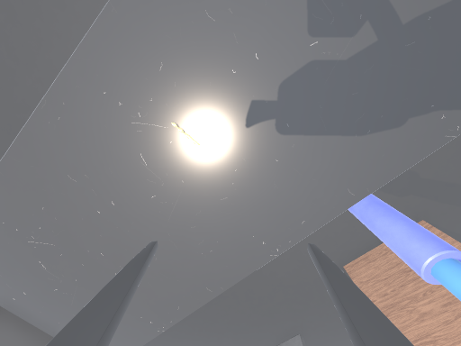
| claw tip to the drill bit distance | 26.4 cm. |
| forward gripper travel left to the spot at (132, 95) | 25.7 cm. |
| the spot at (107, 104) lateral side relative to the gripper | Left. |
